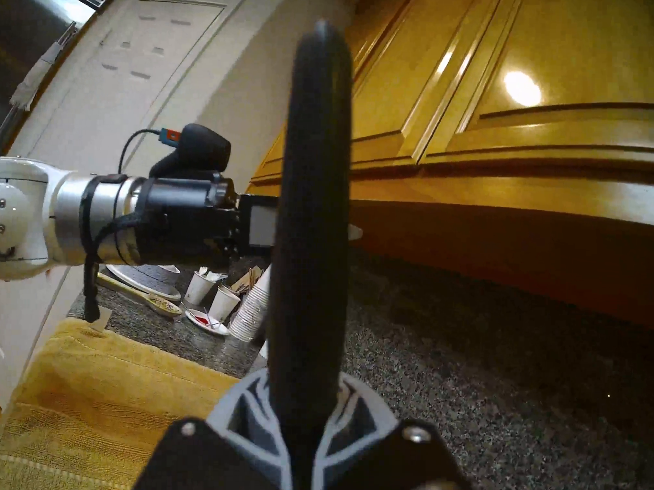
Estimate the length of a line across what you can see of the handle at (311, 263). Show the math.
Physical size: about 1.9 cm
Endpoints: (272, 261), (347, 265)
Size in pixels = sqrt((347 - 272)^2 + (265 - 261)^2) = 75 px
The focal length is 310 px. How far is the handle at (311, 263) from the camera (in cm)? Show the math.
Distance from the camera = focal length * physical size / size in pixels = 310 * 1.9 / 75 = 7.9 cm
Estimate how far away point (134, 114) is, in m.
1.20
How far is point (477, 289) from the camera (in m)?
0.63
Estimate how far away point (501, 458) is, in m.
0.46
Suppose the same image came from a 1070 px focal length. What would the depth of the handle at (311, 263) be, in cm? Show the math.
Distance from the camera = focal length * physical size / size in pixels = 1070 * 1.9 / 75 = 27.1 cm
